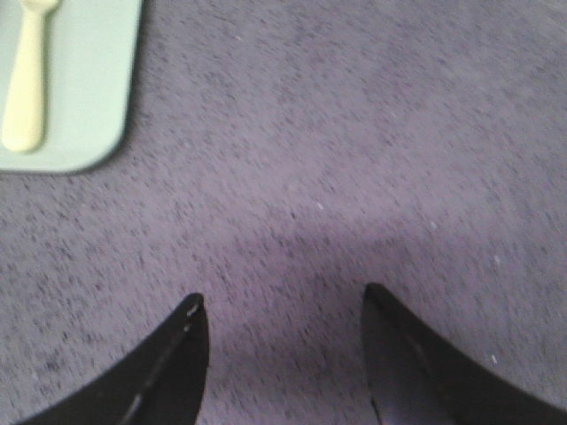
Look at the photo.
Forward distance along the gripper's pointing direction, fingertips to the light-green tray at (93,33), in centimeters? 22.9cm along the approach axis.
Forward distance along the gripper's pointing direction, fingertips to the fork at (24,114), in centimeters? 18.0cm along the approach axis.
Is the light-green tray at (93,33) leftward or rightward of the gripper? Left for the light-green tray at (93,33).
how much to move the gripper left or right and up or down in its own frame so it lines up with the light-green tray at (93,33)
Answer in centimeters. It's 13.5cm to the left and 7.4cm up.
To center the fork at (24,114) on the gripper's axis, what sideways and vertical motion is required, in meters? Shift 0.166m to the left and 0.025m up.
